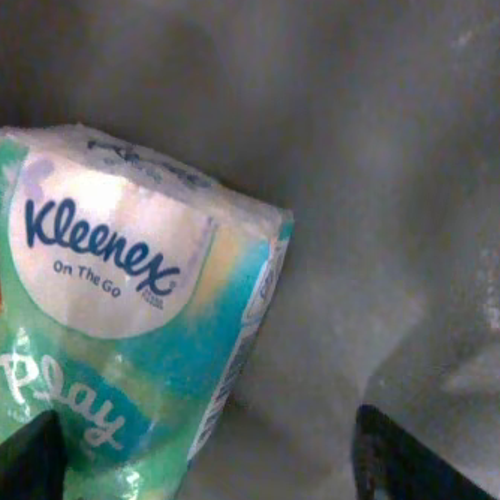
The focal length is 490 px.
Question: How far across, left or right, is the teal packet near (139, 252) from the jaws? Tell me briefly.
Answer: Should be 0.012 metres left.

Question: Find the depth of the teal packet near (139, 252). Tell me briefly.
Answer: It's about 0.082 metres away.

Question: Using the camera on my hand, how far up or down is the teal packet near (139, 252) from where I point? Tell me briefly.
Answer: Move 0.038 metres up.

